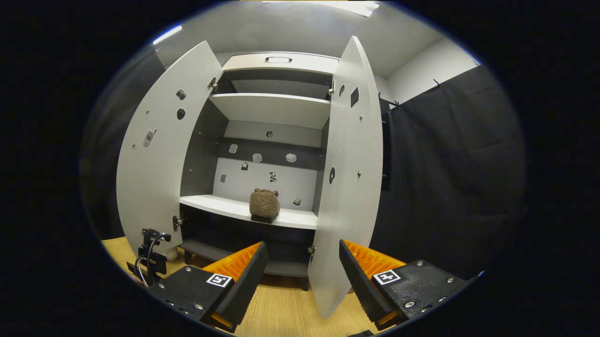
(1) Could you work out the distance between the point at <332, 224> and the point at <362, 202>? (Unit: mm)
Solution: 120 mm
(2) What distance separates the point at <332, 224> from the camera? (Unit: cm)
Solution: 27.4 cm
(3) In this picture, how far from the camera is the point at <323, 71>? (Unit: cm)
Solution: 46.5 cm
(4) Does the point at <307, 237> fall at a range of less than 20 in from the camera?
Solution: No
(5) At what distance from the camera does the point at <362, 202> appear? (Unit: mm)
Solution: 180 mm
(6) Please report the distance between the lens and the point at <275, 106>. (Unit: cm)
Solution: 53.9 cm
